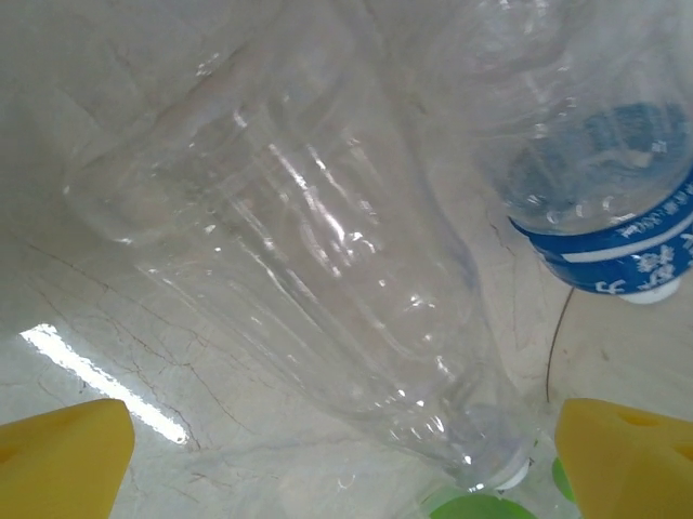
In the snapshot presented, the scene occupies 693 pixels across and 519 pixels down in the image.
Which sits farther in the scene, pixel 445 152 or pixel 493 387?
pixel 493 387

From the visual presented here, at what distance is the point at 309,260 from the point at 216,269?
3.2cm

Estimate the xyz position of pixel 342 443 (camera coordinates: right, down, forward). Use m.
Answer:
(0.001, 0.082, 0.190)

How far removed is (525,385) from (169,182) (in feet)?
0.746

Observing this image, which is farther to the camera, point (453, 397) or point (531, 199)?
point (453, 397)

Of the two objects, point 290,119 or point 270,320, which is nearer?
point 290,119

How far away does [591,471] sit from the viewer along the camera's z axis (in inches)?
3.26

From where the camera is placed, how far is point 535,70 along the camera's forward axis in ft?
0.553

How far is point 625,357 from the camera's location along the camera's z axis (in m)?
0.209

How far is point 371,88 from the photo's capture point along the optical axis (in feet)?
0.448

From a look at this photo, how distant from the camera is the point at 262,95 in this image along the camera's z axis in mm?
121

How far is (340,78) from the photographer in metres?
0.130

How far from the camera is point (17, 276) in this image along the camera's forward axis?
10.7 centimetres

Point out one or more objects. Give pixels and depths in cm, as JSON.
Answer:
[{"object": "blue-labelled bottle", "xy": [606, 222], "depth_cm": 13.7}]

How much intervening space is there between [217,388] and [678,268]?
17.0cm

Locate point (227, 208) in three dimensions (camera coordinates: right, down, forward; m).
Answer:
(-0.034, -0.016, 0.127)

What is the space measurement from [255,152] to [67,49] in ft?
0.165

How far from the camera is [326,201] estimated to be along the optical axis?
0.143 meters
